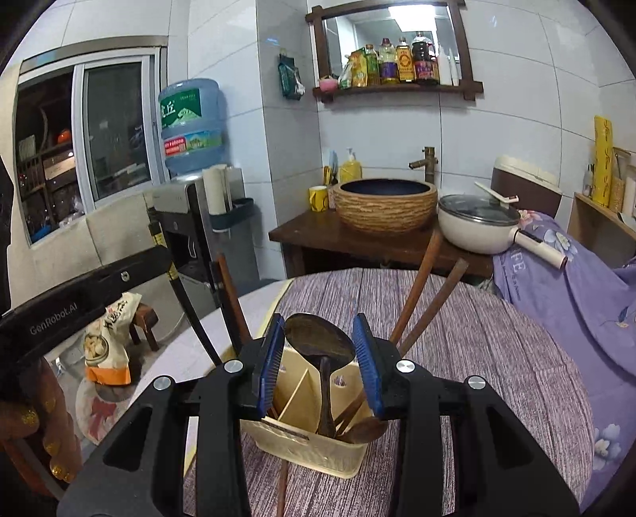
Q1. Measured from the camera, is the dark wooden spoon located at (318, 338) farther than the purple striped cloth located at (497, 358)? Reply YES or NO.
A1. NO.

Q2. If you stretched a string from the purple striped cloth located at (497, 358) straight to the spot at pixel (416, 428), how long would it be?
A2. The straight-line distance between the purple striped cloth located at (497, 358) and the spot at pixel (416, 428) is 15.3 in.

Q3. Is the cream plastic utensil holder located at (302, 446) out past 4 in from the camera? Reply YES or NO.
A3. YES.

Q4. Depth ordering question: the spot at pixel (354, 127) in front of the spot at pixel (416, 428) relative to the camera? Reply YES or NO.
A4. NO.

